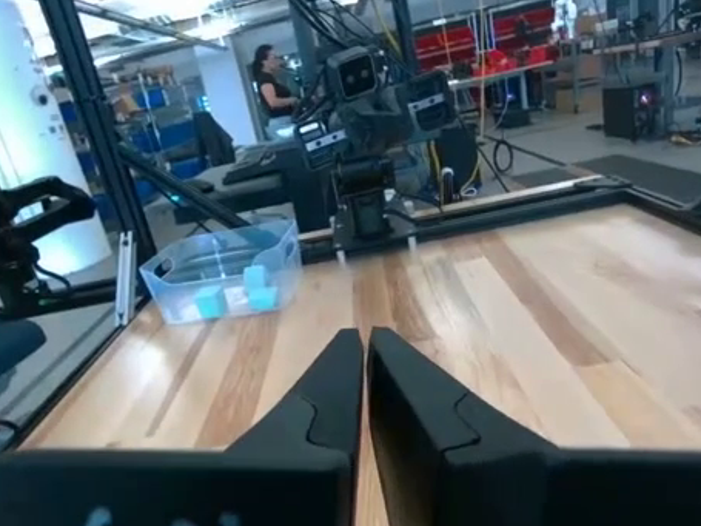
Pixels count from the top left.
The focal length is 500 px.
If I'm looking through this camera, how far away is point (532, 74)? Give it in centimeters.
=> Around 441.7 cm.
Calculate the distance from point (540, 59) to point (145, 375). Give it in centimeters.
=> roughly 462.0 cm
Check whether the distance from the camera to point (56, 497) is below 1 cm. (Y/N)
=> N
